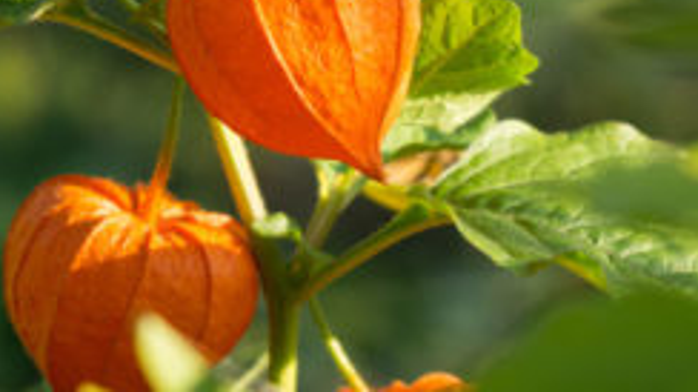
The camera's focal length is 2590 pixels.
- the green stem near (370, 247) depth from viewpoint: 522mm
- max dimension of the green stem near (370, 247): 33mm
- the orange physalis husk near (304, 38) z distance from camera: 496mm
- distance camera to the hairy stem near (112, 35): 517mm
